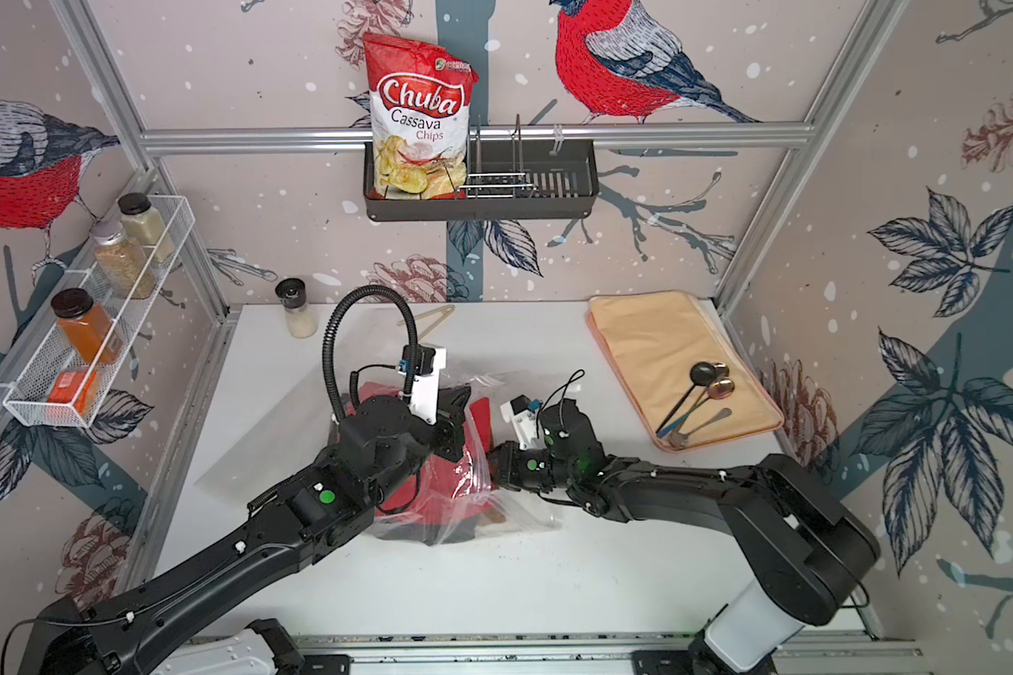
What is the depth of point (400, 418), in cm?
54.1
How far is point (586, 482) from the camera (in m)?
0.73
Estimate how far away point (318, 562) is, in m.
0.54
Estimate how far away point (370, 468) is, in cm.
54.1
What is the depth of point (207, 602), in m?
0.45
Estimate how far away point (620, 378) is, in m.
1.09
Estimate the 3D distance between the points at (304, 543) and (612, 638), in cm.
56.1
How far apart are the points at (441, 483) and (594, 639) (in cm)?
34.0
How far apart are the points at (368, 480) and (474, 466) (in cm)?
24.9
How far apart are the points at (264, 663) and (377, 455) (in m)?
0.31
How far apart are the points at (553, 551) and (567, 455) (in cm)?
24.5
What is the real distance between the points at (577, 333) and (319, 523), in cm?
81.3
